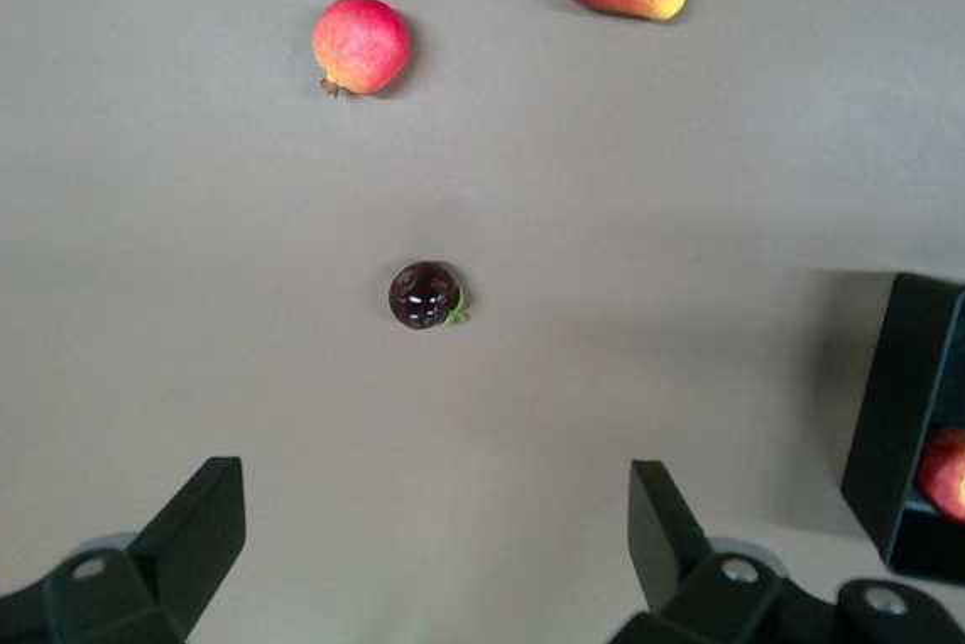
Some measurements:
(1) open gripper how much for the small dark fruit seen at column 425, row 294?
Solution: About 6.4 centimetres across.
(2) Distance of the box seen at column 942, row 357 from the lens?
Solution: I'd say 48.5 centimetres.
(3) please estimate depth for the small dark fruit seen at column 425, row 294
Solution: Somewhere near 56.9 centimetres.
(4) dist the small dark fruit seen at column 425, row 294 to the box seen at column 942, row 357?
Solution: 40.4 centimetres
